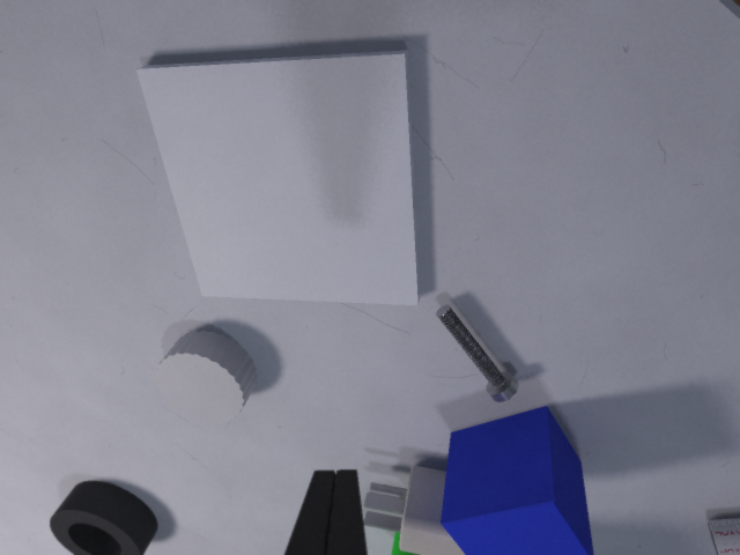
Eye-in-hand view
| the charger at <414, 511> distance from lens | 0.228 meters. |
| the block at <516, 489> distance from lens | 0.193 meters. |
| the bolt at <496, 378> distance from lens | 0.206 meters. |
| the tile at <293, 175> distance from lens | 0.182 meters. |
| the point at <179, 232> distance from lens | 0.211 meters. |
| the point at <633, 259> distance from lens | 0.179 meters. |
